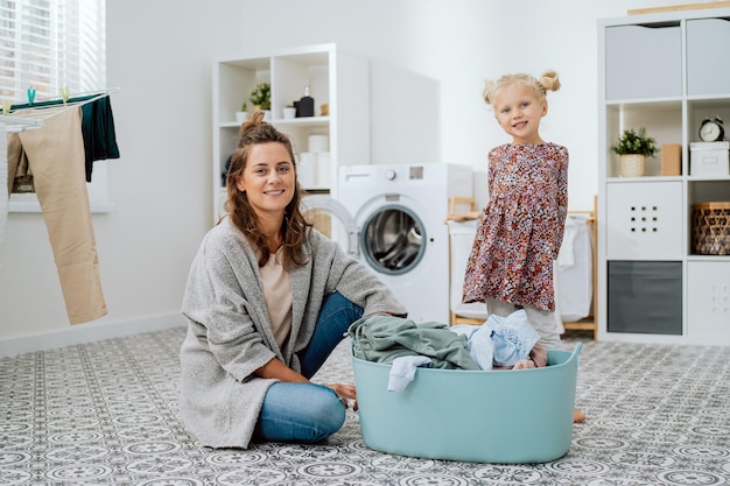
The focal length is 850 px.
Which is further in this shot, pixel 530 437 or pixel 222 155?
pixel 222 155

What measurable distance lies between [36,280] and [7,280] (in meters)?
0.16

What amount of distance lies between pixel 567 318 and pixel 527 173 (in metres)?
1.78

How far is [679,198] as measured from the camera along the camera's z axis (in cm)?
391

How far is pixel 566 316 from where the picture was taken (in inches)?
158

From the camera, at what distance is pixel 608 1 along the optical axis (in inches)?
175

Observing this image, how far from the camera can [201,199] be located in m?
5.00

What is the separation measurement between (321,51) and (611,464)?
131 inches

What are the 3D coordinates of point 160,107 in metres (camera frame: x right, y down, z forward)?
(-1.12, -0.74, 4.66)

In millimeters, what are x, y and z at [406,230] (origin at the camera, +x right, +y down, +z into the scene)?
(224, -69, 4594)

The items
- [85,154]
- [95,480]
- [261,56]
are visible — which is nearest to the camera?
[95,480]

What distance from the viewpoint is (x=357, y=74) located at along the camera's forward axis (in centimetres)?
491

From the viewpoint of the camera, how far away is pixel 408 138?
495 centimetres

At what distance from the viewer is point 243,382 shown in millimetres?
2020

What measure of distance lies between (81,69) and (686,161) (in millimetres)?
2975

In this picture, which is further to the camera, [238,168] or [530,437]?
[238,168]

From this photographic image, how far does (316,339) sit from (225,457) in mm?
412

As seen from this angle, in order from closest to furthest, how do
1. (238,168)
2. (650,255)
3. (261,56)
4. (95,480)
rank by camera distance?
(95,480) < (238,168) < (650,255) < (261,56)

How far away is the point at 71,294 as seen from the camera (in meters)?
3.01

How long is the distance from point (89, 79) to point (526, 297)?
2817 millimetres

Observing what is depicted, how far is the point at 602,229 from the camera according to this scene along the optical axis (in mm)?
4020

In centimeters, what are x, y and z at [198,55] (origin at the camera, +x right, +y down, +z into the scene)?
(-98, -111, 500)
